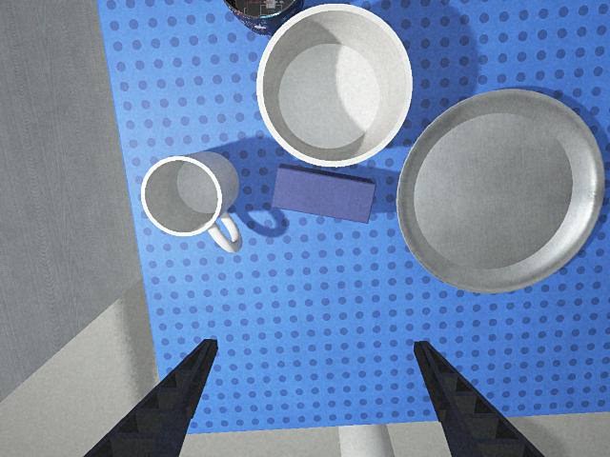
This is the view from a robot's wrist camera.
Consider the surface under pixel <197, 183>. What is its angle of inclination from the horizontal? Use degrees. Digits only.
0
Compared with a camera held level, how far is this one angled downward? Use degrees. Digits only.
77
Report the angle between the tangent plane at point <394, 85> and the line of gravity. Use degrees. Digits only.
4
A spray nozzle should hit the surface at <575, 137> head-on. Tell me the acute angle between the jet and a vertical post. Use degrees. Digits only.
28
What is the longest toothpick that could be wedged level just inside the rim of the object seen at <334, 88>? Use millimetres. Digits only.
114
